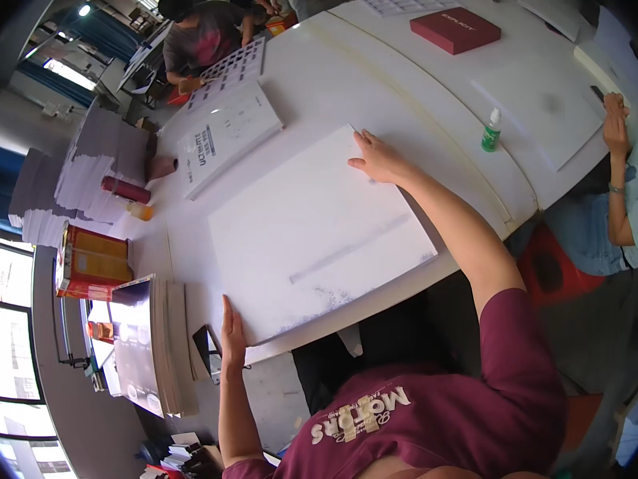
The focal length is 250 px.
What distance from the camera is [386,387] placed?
28.0cm

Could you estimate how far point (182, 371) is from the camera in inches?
22.82

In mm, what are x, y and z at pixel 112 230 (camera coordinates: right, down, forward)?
(-1173, -61, 1029)

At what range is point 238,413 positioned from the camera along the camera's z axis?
0.37 meters

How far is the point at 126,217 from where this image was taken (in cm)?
99.7

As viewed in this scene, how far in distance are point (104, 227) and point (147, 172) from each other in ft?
1.59

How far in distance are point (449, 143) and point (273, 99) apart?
610 millimetres

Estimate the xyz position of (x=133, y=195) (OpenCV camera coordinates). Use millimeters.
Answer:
(-813, -198, 845)

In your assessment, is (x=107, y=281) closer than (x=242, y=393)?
No

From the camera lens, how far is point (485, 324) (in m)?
0.23

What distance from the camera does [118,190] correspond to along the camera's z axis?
749mm

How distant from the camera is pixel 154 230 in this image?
82.7 centimetres

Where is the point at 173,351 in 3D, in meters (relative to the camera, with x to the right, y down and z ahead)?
(-0.435, 0.329, 0.583)

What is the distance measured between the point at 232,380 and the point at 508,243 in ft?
3.66

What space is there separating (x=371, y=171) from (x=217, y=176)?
20.64 inches

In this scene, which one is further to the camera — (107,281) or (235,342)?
(107,281)

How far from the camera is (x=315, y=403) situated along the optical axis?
0.50 meters

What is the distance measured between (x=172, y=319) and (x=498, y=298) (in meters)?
0.78

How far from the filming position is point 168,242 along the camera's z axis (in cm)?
78.0

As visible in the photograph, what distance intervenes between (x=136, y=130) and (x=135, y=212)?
527mm
